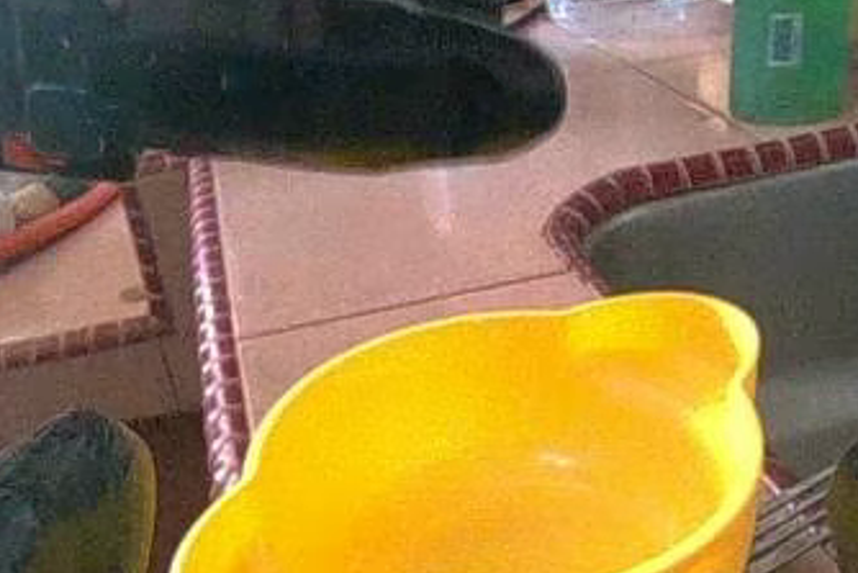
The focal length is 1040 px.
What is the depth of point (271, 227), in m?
0.516
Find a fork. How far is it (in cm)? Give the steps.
Pixel: (795, 528)
Endpoints: (773, 500), (805, 553)
Span in the image = sqrt((805 - 773)^2 + (553 - 500)^2) = 62 px
Physical span ≈ 1.7 cm
Depth = focal length * physical span / span in the image = 1040 * 1.7 / 62 = 28.5 cm
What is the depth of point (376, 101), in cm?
17.6
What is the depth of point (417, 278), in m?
0.443
